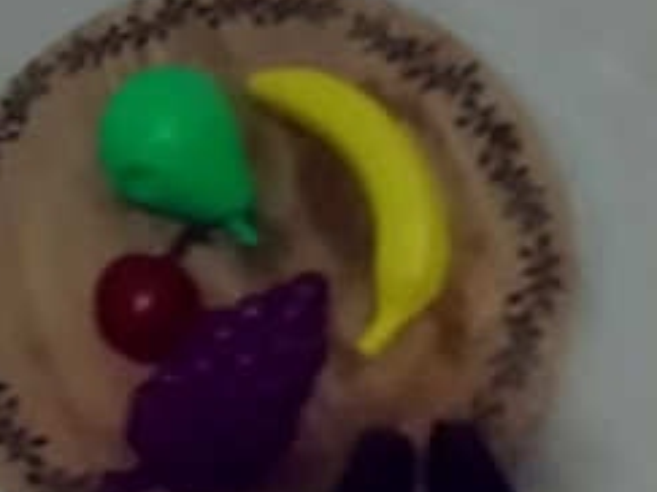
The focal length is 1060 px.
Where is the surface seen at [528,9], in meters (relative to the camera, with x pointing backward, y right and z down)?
(-0.513, 0.099, -0.119)

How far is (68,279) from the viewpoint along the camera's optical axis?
492 mm

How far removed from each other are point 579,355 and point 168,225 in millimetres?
200

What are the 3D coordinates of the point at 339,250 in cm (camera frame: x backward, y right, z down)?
(-48.0, 0.5, 0.2)

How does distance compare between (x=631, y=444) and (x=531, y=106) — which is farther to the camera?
(x=531, y=106)

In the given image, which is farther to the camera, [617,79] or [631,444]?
[617,79]

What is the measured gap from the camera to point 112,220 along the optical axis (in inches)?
19.73

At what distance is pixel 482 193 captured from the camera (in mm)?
469

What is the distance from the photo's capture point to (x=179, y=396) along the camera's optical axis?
0.420 m

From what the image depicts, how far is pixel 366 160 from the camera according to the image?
0.470 m

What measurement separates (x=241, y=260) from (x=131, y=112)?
8.5cm

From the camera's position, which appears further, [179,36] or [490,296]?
[179,36]

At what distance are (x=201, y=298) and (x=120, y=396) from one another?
2.30 inches

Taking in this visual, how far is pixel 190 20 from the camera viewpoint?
530 millimetres

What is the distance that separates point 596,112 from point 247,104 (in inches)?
6.68

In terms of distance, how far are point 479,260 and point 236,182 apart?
4.50 inches

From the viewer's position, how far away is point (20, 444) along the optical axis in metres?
0.459

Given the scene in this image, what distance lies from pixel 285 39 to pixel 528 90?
4.85 inches

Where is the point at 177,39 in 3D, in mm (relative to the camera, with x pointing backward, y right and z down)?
(-529, -79, -105)

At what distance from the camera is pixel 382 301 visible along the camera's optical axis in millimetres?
455

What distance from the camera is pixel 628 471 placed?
0.432 m
